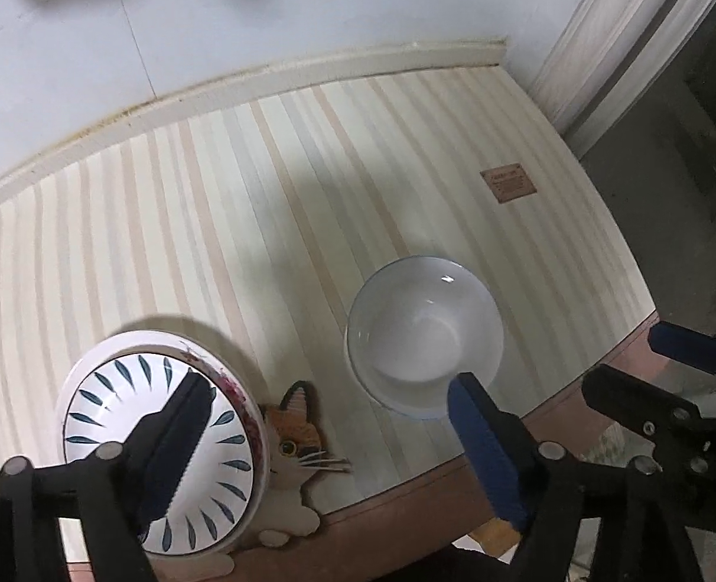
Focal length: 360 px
**Which one is less deep in the scene, the spot at pixel column 338, row 26 or the spot at pixel column 133, row 76?**
spot at pixel column 133, row 76

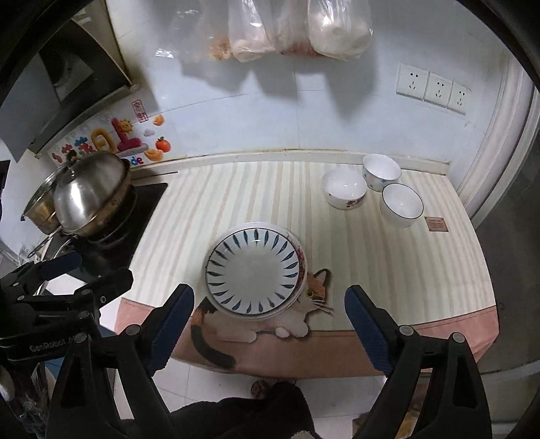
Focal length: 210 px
**Which one is less deep in the scene, the spot at pixel column 433, row 187 or the spot at pixel column 309, row 376?**
spot at pixel column 309, row 376

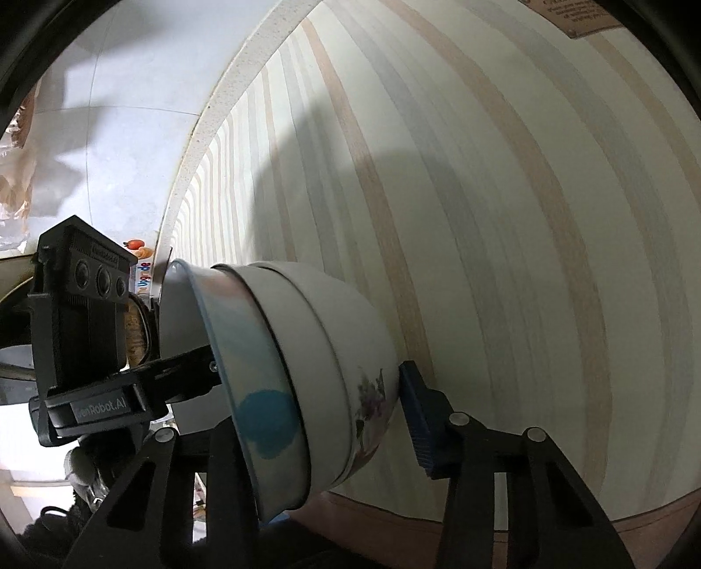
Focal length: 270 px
**Which one is less deep in the scene, the spot at pixel column 374, row 105 or the spot at pixel column 471, row 199?**
spot at pixel column 471, row 199

